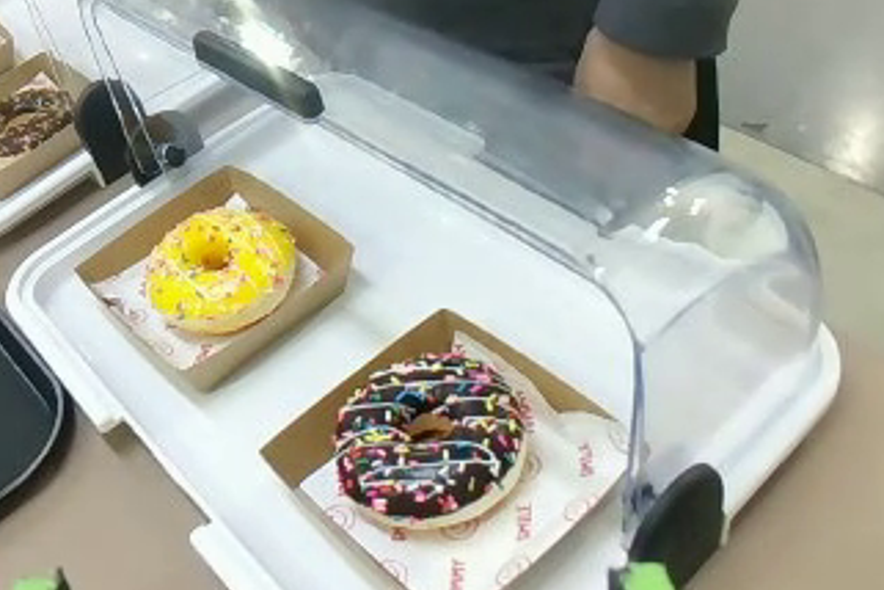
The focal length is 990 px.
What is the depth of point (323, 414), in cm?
49.6
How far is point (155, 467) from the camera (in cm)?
54.1
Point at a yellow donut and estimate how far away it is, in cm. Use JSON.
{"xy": [224, 266], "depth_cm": 60.3}
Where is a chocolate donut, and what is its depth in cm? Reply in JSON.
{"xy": [430, 436], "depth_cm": 45.6}
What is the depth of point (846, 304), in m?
1.444
